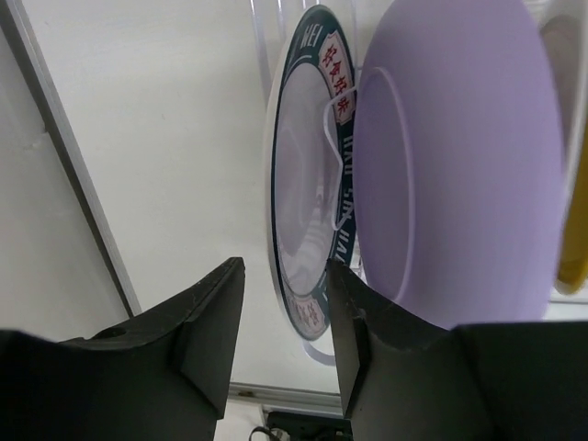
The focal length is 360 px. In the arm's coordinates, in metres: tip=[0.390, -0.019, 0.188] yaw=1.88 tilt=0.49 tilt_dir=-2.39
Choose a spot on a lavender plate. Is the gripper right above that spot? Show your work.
Lavender plate: pixel (459, 165)
Spot straight below the gripper: (334, 156)
Offset right in the picture ≈ 0.060 m
Offset up in the picture ≈ 0.047 m, ignoring height (the point only appears below the landing spot because of the viewpoint)
Picture right, in the arm's axes = (cos(yaw), sin(yaw)) = (cos(1.88), sin(1.88)) = (-0.304, 0.953)
Picture up, in the arm's axes = (-sin(yaw), cos(yaw)) = (-0.953, -0.304)
Move = offset right · picture right + offset up · picture up = 0.060 · (-0.304, 0.953) + 0.047 · (-0.953, -0.304) = (-0.063, 0.043) m
Goal = tip + move = (0.390, -0.019) + (-0.063, 0.043) = (0.327, 0.024) m
Distance to move = √((-0.063)² + 0.043²) = 0.076 m
Lined up (within 0.02 m)? 0.076 ≥ 0.02, so no
